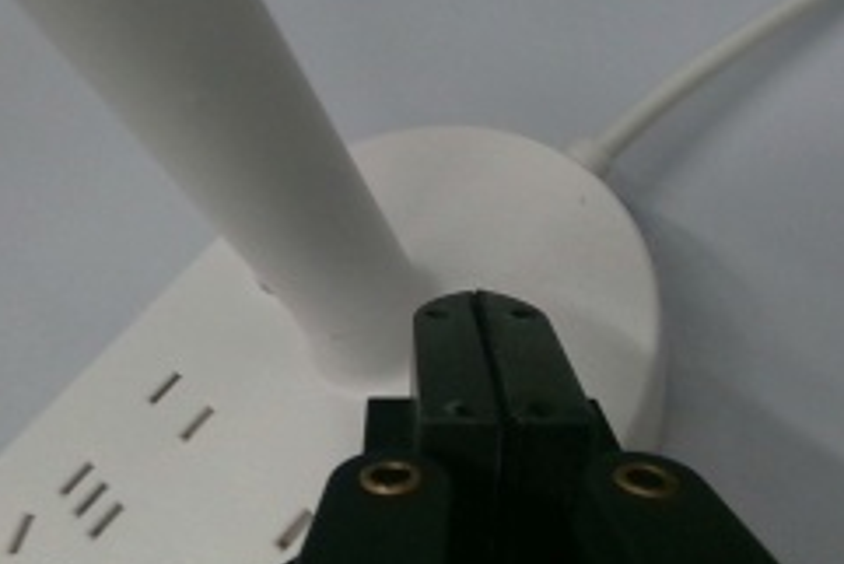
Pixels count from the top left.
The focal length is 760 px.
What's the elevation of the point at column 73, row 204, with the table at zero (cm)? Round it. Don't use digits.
zero centimetres
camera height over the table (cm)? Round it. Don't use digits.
fifteen centimetres
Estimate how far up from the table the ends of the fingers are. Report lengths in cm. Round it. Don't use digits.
five centimetres
